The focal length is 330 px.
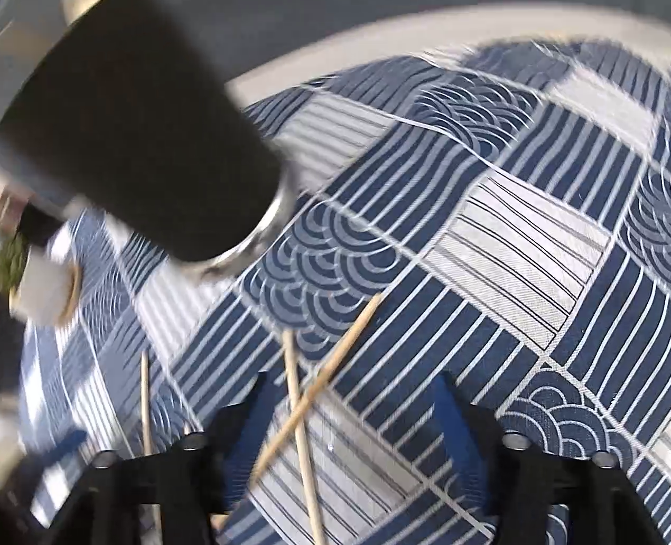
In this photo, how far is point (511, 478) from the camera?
5.7 cm

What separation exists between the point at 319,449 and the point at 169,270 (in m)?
0.166

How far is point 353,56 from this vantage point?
0.818 ft

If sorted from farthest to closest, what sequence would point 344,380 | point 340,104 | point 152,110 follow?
1. point 340,104
2. point 344,380
3. point 152,110

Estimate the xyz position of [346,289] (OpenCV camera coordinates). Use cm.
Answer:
(0.5, 0.9, 16.2)

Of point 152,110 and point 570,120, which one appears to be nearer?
point 152,110

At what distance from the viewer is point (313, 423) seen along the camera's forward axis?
0.141 m

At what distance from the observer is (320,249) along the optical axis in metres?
0.177

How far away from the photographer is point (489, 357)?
0.409 feet

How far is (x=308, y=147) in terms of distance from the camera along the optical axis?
214 millimetres

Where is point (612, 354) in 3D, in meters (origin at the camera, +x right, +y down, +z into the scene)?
(0.122, 0.034, 0.102)

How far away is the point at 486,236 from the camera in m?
0.145

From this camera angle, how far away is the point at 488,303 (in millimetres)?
133

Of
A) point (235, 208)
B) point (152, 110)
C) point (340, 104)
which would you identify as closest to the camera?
point (152, 110)

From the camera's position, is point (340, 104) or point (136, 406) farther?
point (340, 104)

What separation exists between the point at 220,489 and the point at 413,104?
0.747ft

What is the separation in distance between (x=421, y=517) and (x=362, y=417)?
0.179ft

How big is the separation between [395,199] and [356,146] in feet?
0.171

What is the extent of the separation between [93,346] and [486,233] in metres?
0.318

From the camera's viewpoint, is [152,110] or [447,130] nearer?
[152,110]

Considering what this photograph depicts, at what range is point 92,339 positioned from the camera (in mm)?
235

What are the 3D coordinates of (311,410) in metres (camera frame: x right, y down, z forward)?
(-0.012, 0.065, 0.144)

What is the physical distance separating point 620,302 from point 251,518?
0.214m
